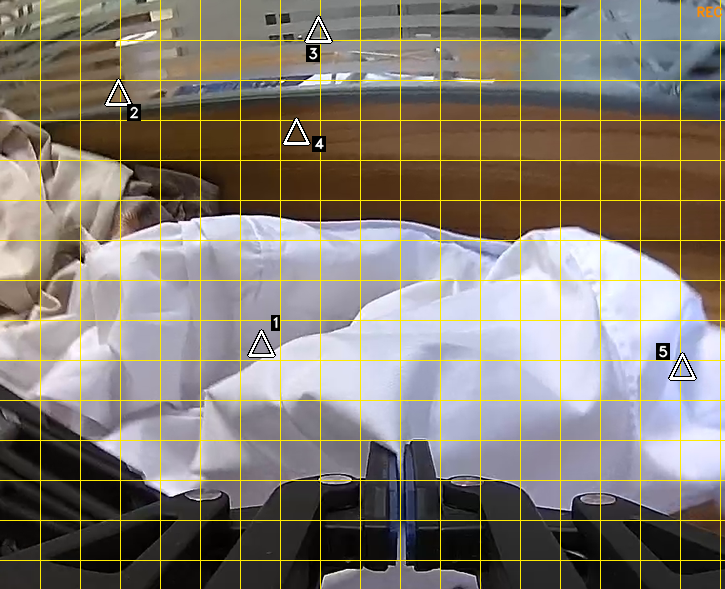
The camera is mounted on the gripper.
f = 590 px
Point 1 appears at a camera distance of 42 cm.
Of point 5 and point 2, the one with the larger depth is point 2.
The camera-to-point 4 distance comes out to 56 cm.
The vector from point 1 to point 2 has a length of 36 cm.
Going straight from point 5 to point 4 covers 40 cm.
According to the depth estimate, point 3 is 49 cm from the camera.
